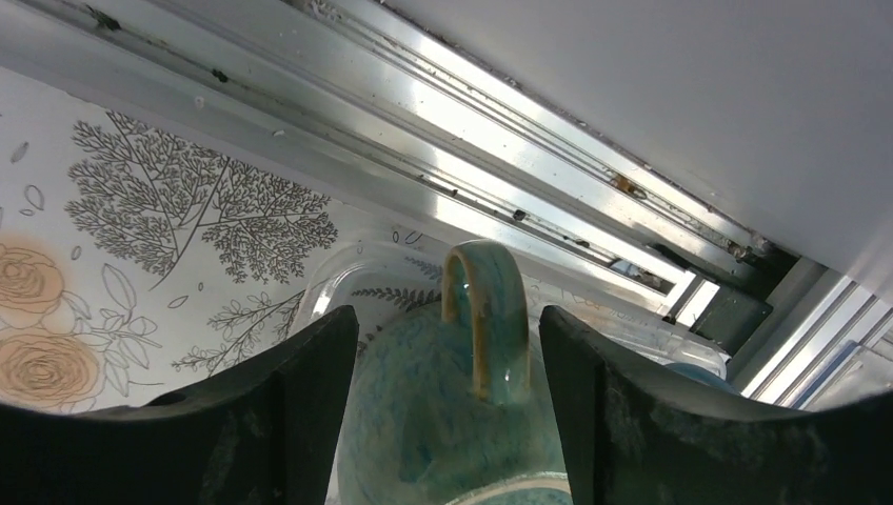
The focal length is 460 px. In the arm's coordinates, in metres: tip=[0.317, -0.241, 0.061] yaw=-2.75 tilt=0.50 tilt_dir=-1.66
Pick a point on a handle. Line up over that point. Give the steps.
Handle: pixel (484, 300)
Going straight down, the gripper lands at: (419, 248)
Offset right in the image: about 0.010 m
Offset up in the image: about 0.007 m (measured parallel to the ground, though from here the point appears below the landing spot)
Image right, in the arm's axes = (cos(yaw), sin(yaw)) = (cos(-2.75), sin(-2.75)) = (-0.924, -0.382)
Image up, in the arm's axes = (-sin(yaw), cos(yaw)) = (0.382, -0.924)
Move = offset right * image right + offset up * image up = 0.010 * (-0.924, -0.382) + 0.007 * (0.382, -0.924) = (-0.007, -0.010) m
Goal = tip + move = (0.317, -0.241) + (-0.007, -0.010) = (0.310, -0.251) m
Length of the move = sqrt((-0.007)^2 + (-0.010)^2) = 0.012 m
Already lined up (within 0.02 m)? 0.012 < 0.02, so yes
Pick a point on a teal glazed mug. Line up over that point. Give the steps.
Teal glazed mug: pixel (451, 441)
Going straight down, the gripper lands at: (419, 248)
Offset right in the image: about -0.006 m (measured parallel to the ground, though from here the point appears right of the landing spot)
Offset up in the image: about -0.032 m
Image right, in the arm's axes = (cos(yaw), sin(yaw)) = (cos(-2.75), sin(-2.75)) = (-0.924, -0.382)
Image up, in the arm's axes = (-sin(yaw), cos(yaw)) = (0.382, -0.924)
Move = offset right * image right + offset up * image up = -0.006 * (-0.924, -0.382) + (-0.032) * (0.382, -0.924) = (-0.007, 0.032) m
Goal = tip + move = (0.317, -0.241) + (-0.007, 0.032) = (0.310, -0.209) m
Length of the move = sqrt((-0.007)^2 + 0.032^2) = 0.033 m
Already lined up (within 0.02 m)? 0.033 >= 0.02, so no
